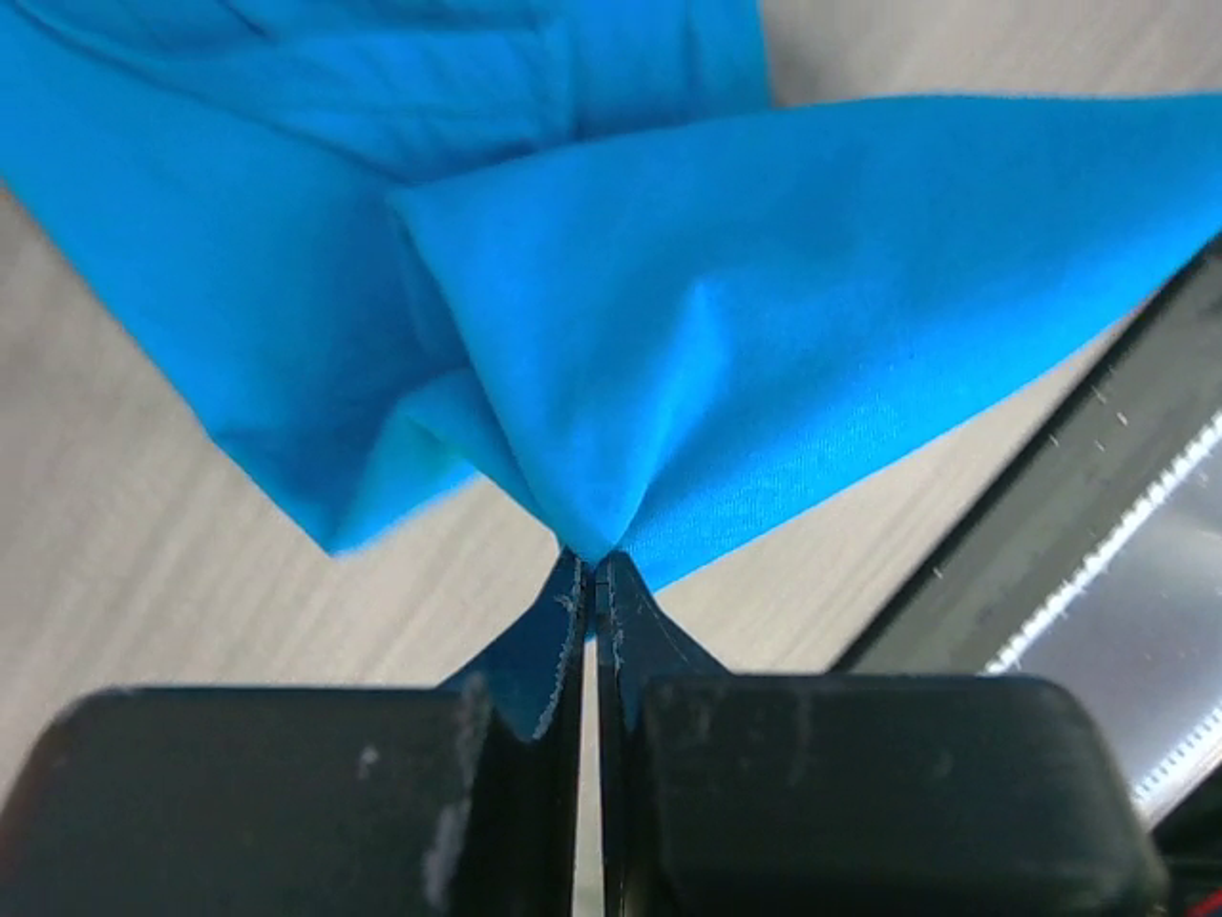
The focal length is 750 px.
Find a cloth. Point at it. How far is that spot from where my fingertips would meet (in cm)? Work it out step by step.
Where the fingertips would meet: pixel (595, 554), depth ~ 14.9 cm
Cloth: pixel (676, 333), depth ~ 14.5 cm
Forward = object depth - fingertip depth = 14.5 - 14.9 = -0.4 cm
Right of the fingertips ~ 1.6 cm
Down from the fingertips ~ -4.3 cm
Distance = sqrt(forward**2 + right**2 + down**2) = sqrt((-0.4)**2 + 1.6**2 + (-4.3)**2) = 4.6 cm
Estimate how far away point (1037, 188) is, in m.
0.152
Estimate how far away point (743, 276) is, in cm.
15.0
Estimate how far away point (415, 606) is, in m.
0.284
